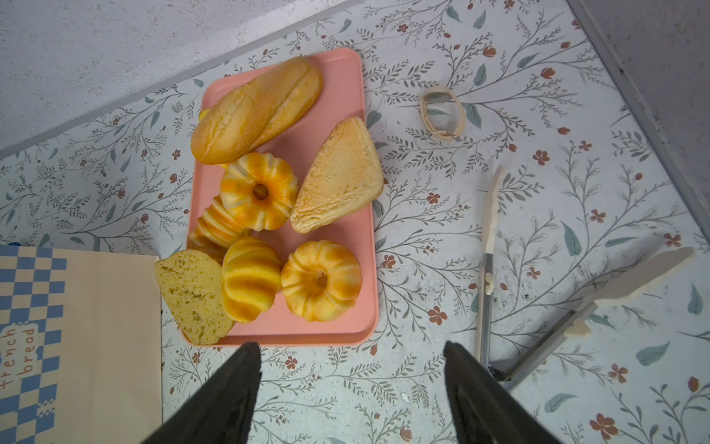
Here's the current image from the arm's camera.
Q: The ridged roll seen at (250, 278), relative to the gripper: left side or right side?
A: Left.
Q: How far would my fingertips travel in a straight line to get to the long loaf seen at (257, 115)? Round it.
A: 30 cm.
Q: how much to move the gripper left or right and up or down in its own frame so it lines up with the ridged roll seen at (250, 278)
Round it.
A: Left: 11 cm, down: 9 cm.
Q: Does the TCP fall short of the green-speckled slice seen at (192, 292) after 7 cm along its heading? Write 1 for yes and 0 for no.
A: 1
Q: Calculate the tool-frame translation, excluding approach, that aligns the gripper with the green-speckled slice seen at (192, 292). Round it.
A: Left: 19 cm, down: 12 cm.
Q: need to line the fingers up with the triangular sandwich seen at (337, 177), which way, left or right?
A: Left.
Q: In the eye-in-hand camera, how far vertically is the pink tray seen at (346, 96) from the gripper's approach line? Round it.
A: Up: 7 cm.
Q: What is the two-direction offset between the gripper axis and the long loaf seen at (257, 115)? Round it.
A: Left: 11 cm, up: 5 cm.
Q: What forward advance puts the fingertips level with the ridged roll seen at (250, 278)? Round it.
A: 15 cm.
